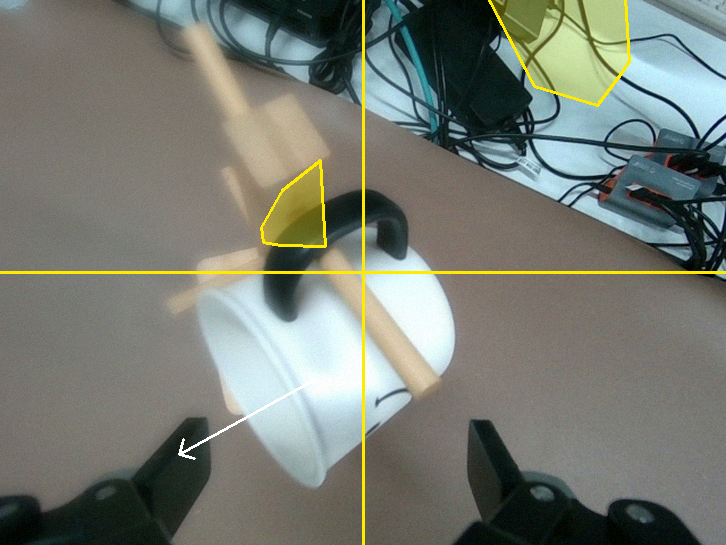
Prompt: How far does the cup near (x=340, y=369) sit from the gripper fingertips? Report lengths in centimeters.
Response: 2.9 cm

